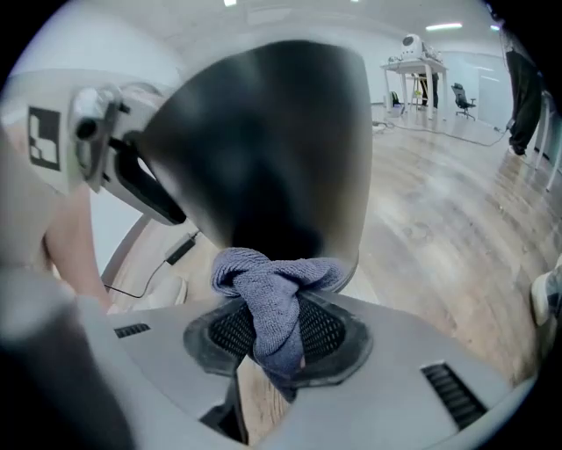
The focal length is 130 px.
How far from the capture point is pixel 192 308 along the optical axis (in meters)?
0.063

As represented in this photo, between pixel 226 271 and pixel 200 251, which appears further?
pixel 200 251

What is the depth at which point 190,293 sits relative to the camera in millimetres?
270

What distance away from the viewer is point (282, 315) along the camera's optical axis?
0.077m

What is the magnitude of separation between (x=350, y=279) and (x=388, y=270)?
6.9 cm

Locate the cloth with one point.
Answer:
(271, 299)

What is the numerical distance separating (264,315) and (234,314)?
1.8cm

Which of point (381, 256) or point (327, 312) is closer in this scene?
point (327, 312)

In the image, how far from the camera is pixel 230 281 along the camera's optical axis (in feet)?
0.268

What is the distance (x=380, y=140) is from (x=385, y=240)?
705 millimetres

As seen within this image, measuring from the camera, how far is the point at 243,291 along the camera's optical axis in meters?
0.075

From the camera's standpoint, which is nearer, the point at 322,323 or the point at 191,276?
the point at 322,323

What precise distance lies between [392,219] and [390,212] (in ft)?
0.073

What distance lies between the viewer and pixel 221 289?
80 mm

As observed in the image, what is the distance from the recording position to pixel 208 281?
282 mm

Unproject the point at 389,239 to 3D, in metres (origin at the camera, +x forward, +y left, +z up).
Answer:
(0.214, -0.214, -0.032)

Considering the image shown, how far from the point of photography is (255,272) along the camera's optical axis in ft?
0.260

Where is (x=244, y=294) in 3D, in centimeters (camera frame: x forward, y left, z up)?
(7.5, 2.1, -4.4)
